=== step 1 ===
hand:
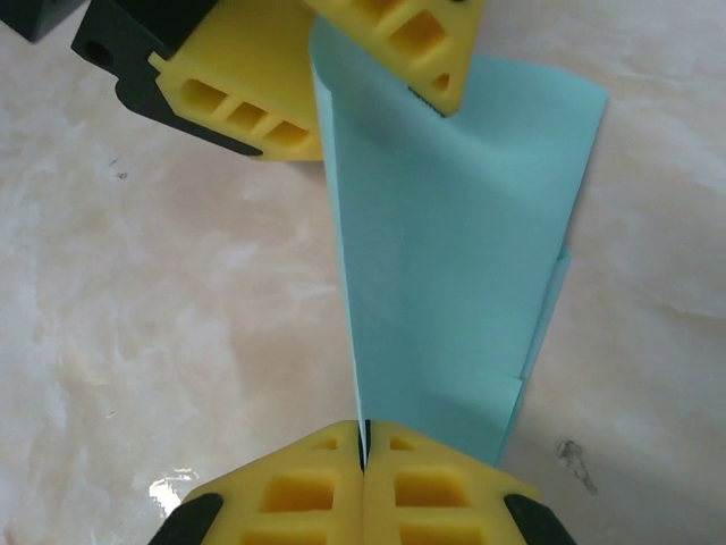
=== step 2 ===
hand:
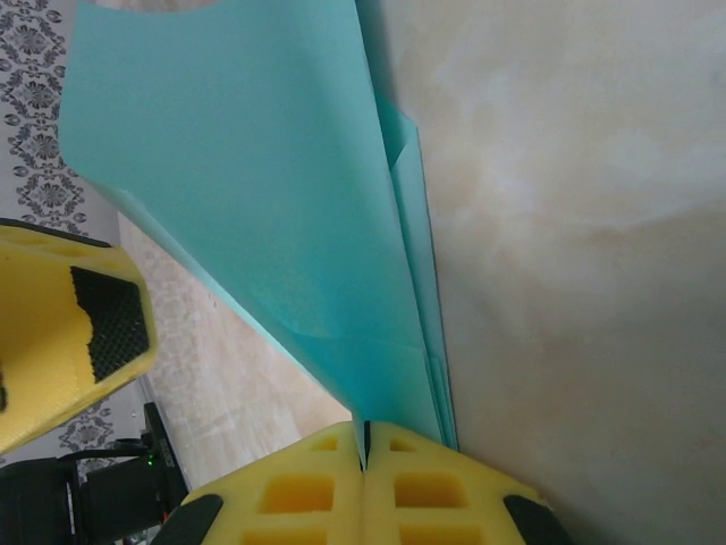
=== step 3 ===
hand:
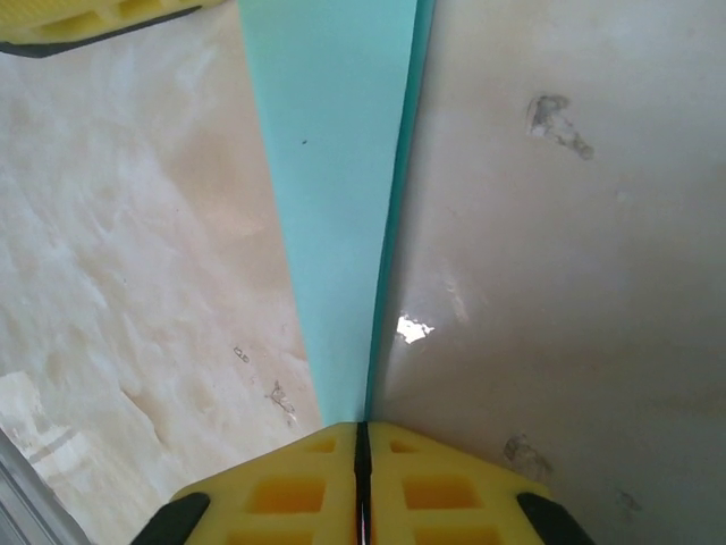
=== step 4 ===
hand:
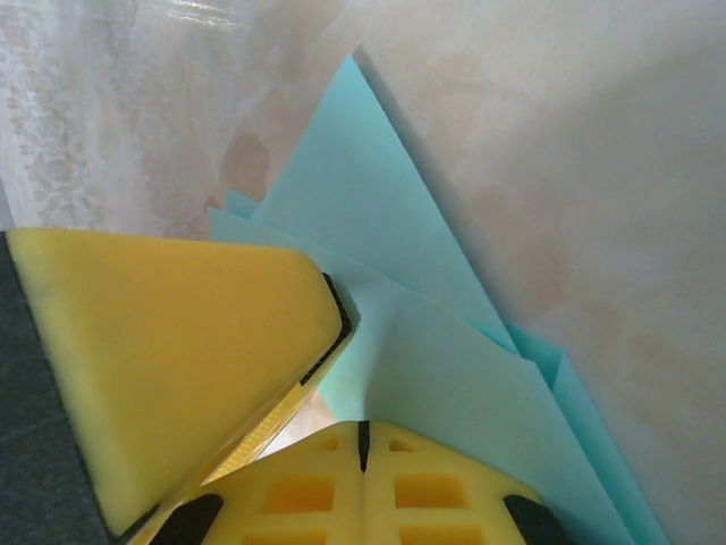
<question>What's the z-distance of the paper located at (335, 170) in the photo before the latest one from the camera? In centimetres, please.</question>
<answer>It's 8.7 cm away.</answer>
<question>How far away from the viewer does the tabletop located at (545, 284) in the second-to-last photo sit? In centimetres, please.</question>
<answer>Roughly 7.0 cm.</answer>
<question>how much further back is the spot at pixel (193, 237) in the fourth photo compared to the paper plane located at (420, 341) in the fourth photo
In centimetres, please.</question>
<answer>by 6.4 cm</answer>
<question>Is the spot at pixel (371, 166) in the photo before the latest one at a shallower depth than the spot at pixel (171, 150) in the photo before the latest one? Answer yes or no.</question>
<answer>yes</answer>
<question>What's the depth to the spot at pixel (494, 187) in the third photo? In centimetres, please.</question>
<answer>The spot at pixel (494, 187) in the third photo sits about 7.2 cm away.</answer>
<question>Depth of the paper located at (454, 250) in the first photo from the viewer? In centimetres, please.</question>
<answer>Roughly 12.7 cm.</answer>
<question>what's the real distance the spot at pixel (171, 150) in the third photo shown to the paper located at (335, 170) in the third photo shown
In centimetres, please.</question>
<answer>roughly 5.2 cm</answer>
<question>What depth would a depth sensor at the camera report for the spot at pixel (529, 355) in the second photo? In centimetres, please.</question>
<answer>Roughly 6.6 cm.</answer>
